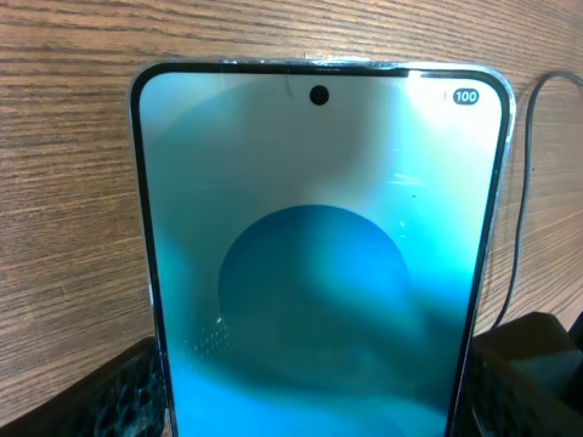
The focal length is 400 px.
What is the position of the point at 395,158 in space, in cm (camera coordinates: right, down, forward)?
(1.9, -1.1, 7.0)

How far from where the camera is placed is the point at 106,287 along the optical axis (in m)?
0.13

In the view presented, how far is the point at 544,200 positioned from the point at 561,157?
0.04m

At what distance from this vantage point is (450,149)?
68 millimetres

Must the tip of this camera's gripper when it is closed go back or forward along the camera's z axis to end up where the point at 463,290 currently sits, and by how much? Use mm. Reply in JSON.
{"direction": "back", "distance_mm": 19}

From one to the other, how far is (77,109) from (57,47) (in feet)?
0.05

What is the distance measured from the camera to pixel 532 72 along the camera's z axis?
0.26 m

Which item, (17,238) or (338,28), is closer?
(17,238)

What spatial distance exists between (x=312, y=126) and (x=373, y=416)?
0.07 metres

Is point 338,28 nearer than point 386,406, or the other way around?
point 386,406

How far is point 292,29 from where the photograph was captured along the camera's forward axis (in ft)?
0.48

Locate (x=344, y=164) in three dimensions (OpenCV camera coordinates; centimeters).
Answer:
(1.0, -1.0, 7.0)

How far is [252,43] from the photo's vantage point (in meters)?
0.14

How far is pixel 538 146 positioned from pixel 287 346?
0.998 ft

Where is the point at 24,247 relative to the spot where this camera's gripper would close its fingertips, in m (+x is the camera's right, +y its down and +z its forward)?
(-0.079, -0.026, 0.018)

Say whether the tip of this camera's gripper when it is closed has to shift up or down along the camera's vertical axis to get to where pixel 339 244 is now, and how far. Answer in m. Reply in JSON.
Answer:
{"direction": "up", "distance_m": 0.029}

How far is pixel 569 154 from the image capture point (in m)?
0.34

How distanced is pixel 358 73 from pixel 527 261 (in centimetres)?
35.7

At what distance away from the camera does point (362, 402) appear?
0.290 ft

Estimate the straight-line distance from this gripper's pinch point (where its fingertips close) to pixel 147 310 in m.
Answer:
0.07

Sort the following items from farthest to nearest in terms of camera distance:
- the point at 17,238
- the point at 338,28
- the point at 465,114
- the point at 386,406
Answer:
the point at 338,28 → the point at 17,238 → the point at 386,406 → the point at 465,114

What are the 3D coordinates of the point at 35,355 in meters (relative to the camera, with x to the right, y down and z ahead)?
(-0.077, 0.041, 0.122)

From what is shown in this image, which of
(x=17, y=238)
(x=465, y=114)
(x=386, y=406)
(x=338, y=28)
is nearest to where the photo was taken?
(x=465, y=114)

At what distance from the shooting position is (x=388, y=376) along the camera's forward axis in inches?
3.29

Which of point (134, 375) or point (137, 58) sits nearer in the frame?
point (134, 375)

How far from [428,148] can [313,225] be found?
0.03m

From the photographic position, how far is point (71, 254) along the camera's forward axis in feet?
0.40
